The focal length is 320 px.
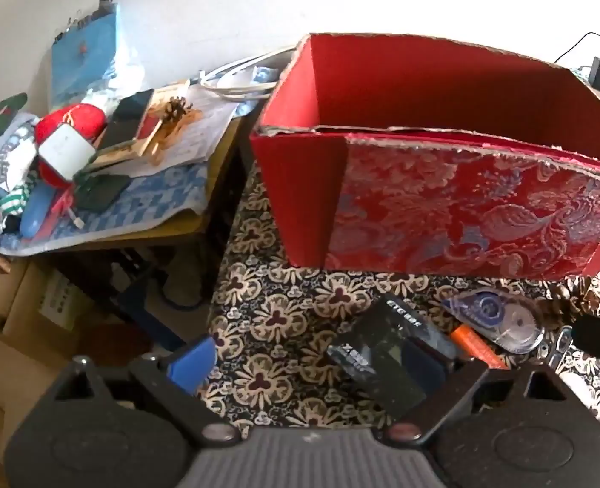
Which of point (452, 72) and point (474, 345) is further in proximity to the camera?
point (452, 72)

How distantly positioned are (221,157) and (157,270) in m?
0.477

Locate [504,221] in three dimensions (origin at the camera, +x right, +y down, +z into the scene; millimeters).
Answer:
(130, -16, 172)

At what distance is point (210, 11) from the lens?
51.7 centimetres

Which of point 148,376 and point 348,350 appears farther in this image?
point 348,350

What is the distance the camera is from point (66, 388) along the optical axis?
64mm

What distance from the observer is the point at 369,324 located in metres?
0.203

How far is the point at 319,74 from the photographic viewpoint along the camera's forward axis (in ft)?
0.859

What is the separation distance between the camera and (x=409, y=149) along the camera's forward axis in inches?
5.77

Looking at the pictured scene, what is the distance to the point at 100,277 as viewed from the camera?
769 millimetres

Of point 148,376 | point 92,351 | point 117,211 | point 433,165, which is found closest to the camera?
point 148,376

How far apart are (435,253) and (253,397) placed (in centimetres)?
16.6

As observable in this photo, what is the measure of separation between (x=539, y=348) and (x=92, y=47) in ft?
2.948

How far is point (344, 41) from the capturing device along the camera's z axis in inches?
9.14

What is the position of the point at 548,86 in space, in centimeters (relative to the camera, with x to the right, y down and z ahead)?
(24.7, -16.6, 21.6)

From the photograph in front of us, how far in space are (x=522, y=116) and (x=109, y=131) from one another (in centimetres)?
58.5

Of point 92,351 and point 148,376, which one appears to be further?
point 92,351

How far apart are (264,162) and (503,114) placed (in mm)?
261

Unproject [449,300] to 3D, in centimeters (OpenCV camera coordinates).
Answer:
(11.2, 4.1, 21.6)

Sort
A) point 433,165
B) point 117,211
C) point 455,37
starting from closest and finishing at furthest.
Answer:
point 433,165
point 117,211
point 455,37

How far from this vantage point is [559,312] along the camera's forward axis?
0.176 metres

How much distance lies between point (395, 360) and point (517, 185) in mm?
131

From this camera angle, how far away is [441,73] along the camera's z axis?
24.2 cm
